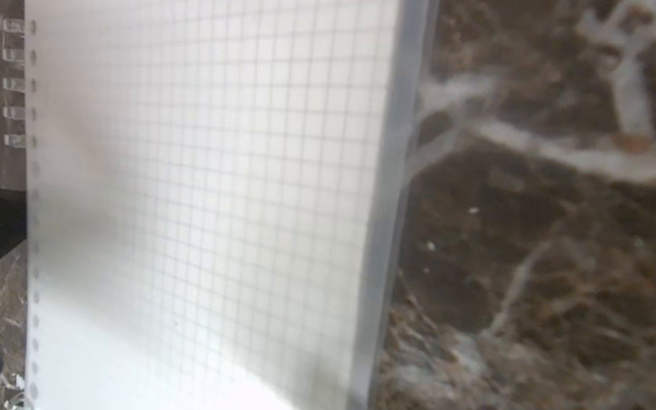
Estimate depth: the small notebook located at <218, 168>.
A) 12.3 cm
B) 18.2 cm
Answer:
A)
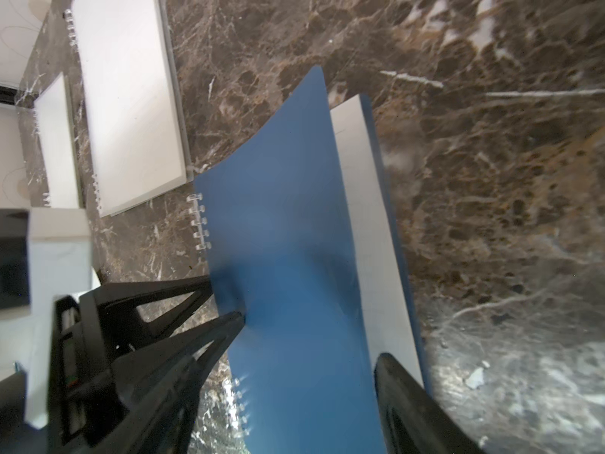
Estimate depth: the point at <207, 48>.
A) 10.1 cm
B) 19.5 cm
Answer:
B)
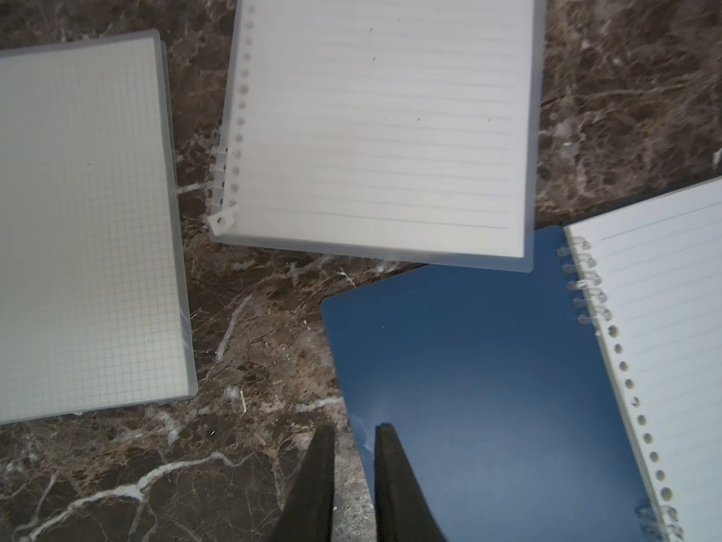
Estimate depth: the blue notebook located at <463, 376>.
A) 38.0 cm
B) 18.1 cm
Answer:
B)
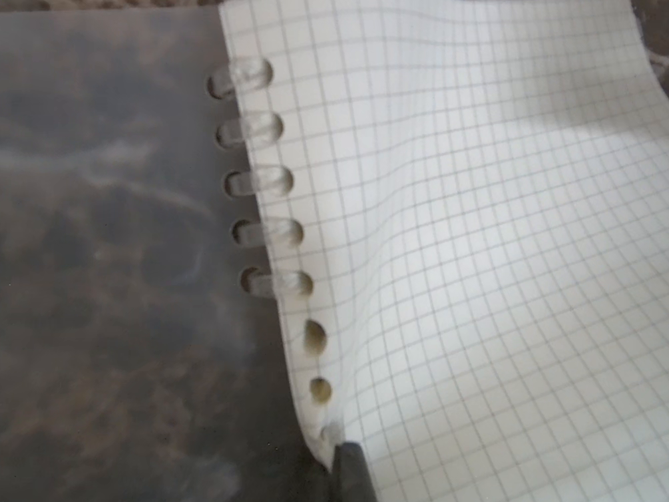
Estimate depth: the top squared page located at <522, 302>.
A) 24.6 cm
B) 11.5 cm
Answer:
B)
